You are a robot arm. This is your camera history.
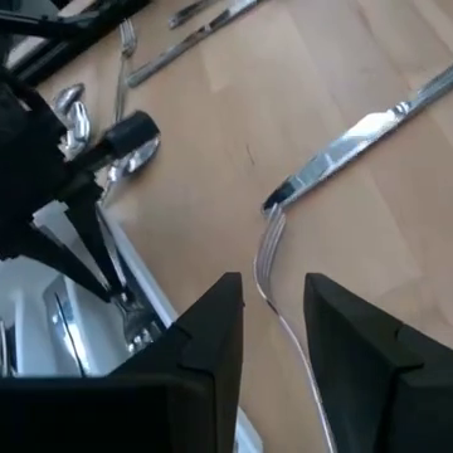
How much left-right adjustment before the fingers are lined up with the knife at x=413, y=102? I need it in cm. right by 10.8cm
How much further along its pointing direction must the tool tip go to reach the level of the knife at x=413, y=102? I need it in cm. 18.8cm
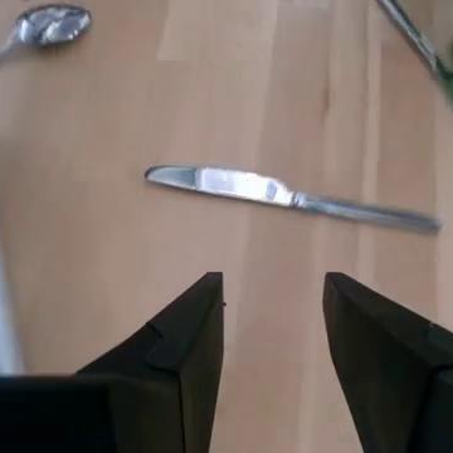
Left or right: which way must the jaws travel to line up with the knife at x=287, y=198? right
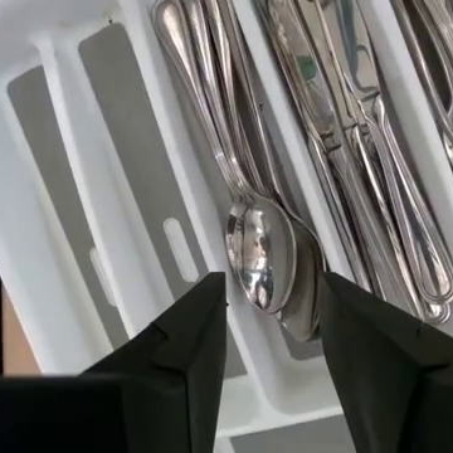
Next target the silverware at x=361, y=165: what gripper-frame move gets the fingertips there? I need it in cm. right by 5.4cm; up by 1.1cm; forward by 11.3cm
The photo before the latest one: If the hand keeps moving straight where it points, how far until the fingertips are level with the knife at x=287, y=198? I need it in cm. 20.3cm
